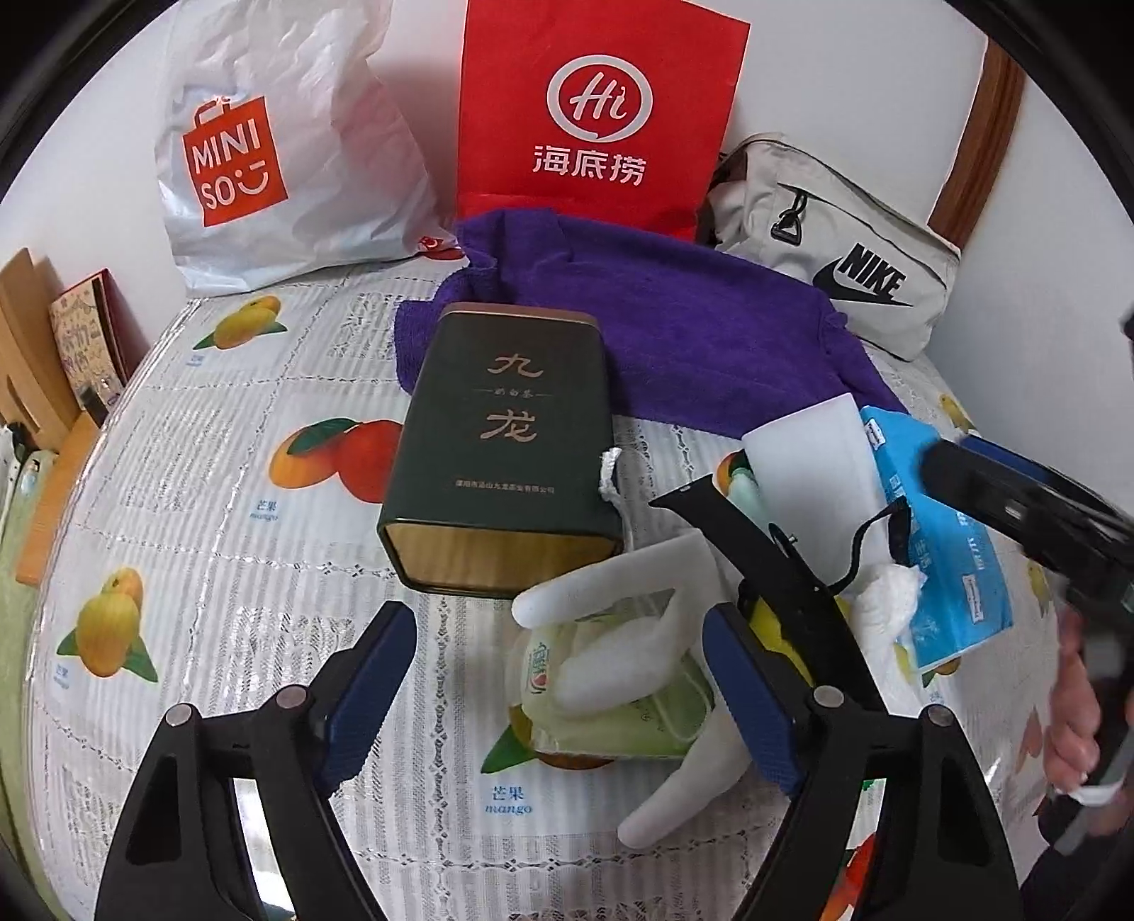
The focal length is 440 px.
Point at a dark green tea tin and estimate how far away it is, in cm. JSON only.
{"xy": [502, 445], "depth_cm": 14.4}
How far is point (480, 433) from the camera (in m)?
0.15
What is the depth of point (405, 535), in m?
0.13
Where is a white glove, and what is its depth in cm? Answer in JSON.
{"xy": [630, 574], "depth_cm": 13.1}
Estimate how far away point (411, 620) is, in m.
0.11
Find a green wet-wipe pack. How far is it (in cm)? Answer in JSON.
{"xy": [644, 726], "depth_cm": 13.3}
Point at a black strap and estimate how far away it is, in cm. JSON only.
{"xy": [764, 561], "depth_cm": 13.4}
